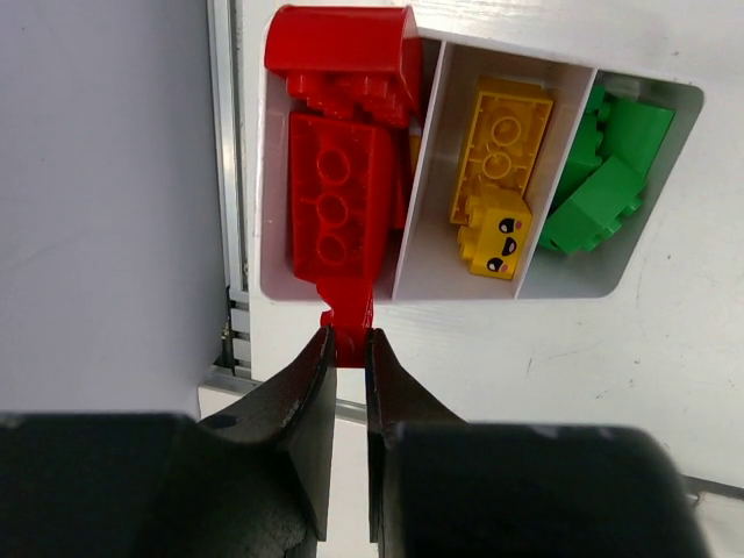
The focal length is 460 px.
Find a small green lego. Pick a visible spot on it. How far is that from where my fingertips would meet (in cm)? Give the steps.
Where the fingertips would meet: at (352, 336), depth ~ 14.9 cm
Small green lego: at (587, 217), depth ~ 18.9 cm
Ahead = object depth - fingertip depth = 18.9 - 14.9 = 4.0 cm
Right of the fingertips ~ 9.7 cm
Down from the fingertips ~ -4.4 cm
Total distance = sqrt(ahead**2 + right**2 + down**2) = sqrt(4.0**2 + 9.7**2 + (-4.4)**2) = 11.4 cm
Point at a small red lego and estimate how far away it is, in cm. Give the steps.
Pixel: (342, 162)
Opposite edges: (290, 197), (390, 199)
Size in pixels = sqrt((390 - 290)**2 + (199 - 197)**2) = 100 px
Actual size ~ 3.6 cm
Depth = focal length * actual size / size in pixels = 460 * 3.6 / 100 = 16.6 cm
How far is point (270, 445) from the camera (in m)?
0.042
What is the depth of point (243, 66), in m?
0.260
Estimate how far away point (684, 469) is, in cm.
33.1
